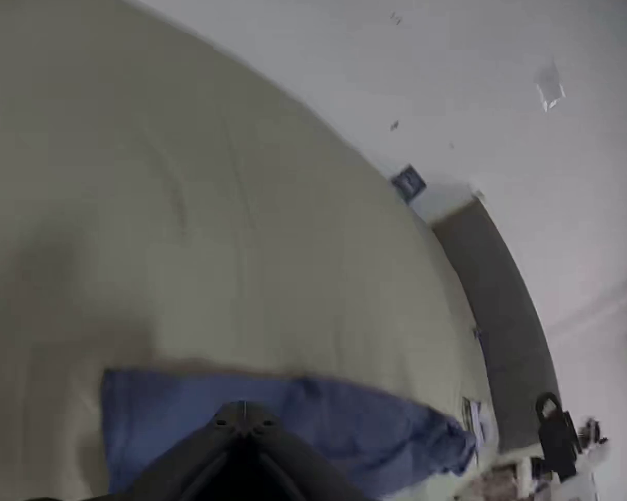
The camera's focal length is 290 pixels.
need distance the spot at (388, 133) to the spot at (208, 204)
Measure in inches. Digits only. 41.4
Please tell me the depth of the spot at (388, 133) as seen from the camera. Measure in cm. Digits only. 115.0
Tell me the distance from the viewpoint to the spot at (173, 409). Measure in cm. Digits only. 15.7
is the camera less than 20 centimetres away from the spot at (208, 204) Nope.
